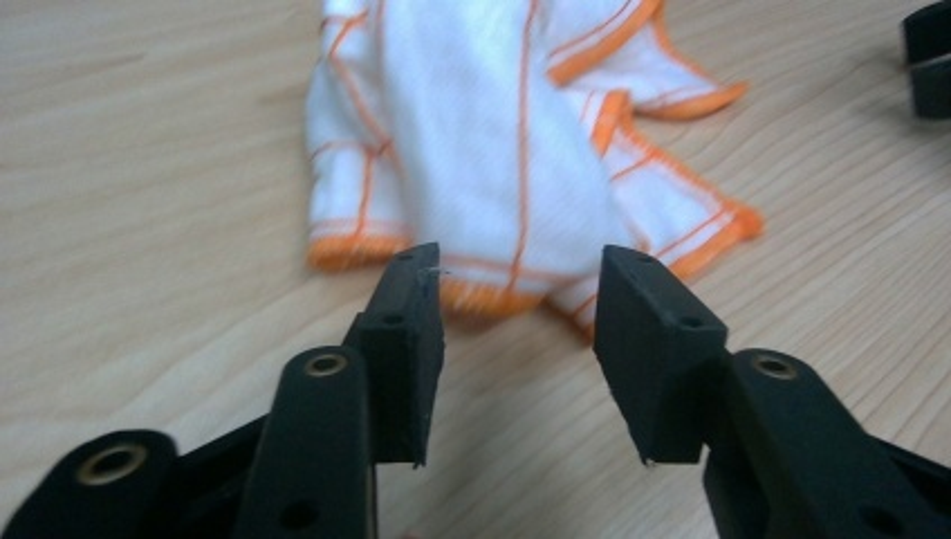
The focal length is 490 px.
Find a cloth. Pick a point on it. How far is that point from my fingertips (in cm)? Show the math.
Where the fingertips would meet: pixel (519, 278), depth ~ 11.2 cm
Cloth: pixel (483, 153), depth ~ 12.6 cm
Forward = object depth - fingertip depth = 12.6 - 11.2 = 1.4 cm
Right of the fingertips ~ -0.8 cm
Down from the fingertips ~ -3.2 cm
Straight-line distance = sqrt(forward**2 + right**2 + down**2) = sqrt(1.4**2 + (-0.8)**2 + (-3.2)**2) = 3.6 cm
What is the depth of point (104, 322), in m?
0.138
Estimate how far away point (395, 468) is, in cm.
12.0
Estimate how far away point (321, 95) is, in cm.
17.1
